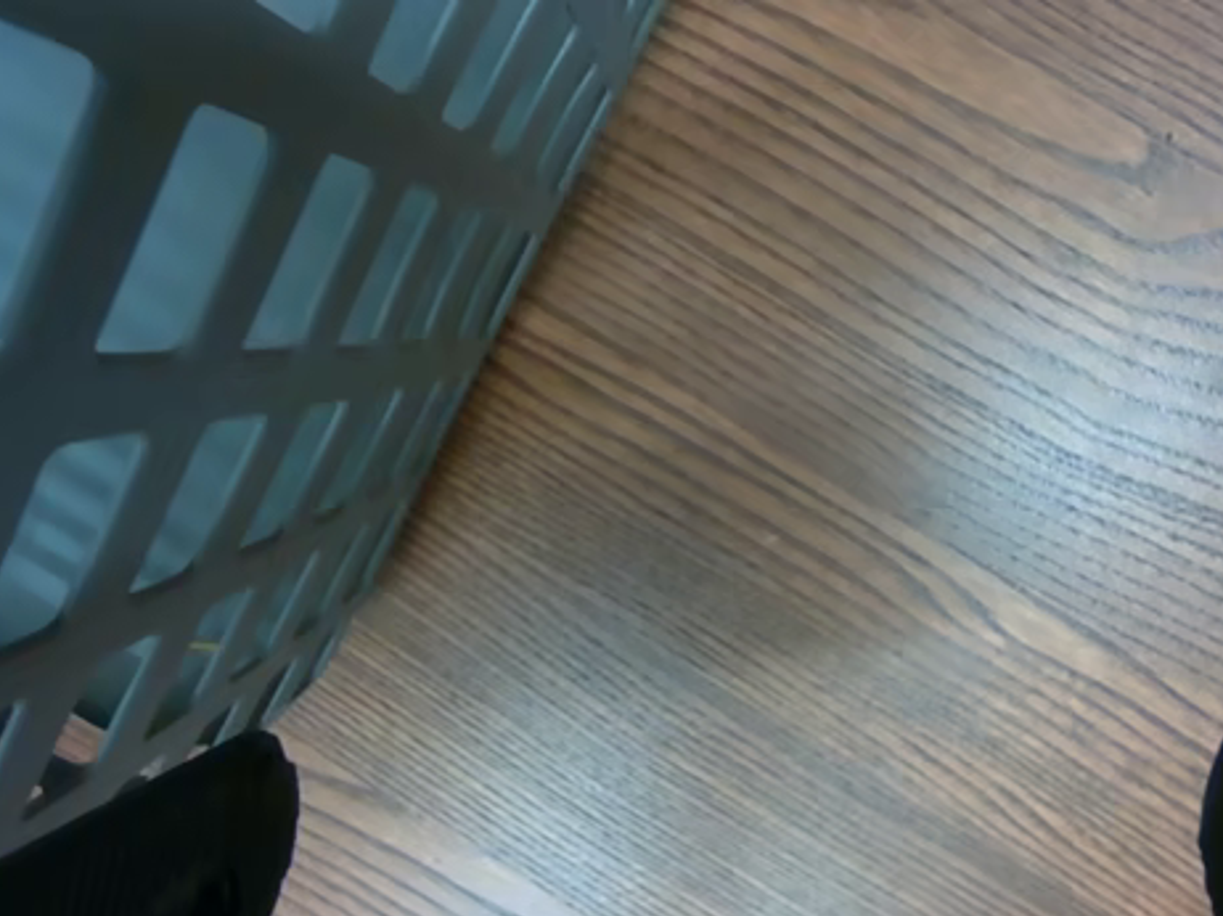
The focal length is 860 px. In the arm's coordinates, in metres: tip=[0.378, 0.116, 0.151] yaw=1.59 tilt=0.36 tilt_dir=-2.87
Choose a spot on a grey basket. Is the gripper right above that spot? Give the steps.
Grey basket: pixel (231, 279)
Going straight down, the gripper lands at: (785, 537)
Error right in the picture ≈ -0.059 m
Error up in the picture ≈ 0.055 m
Picture right, in the arm's axes = (cos(yaw), sin(yaw)) = (cos(1.59), sin(1.59)) = (-0.019, 1.000)
Picture up, in the arm's axes = (-sin(yaw), cos(yaw)) = (-1.000, -0.019)
Move = error right · picture right + error up · picture up = -0.059 · (-0.019, 1.000) + 0.055 · (-1.000, -0.019) = (-0.054, -0.060) m
New position = tip + move = (0.378, 0.116) + (-0.054, -0.060) = (0.324, 0.056) m
Distance to move = √((-0.054)² + (-0.060)²) = 0.081 m
Lined up (within 0.02 m)? 0.081 ≥ 0.02, so no
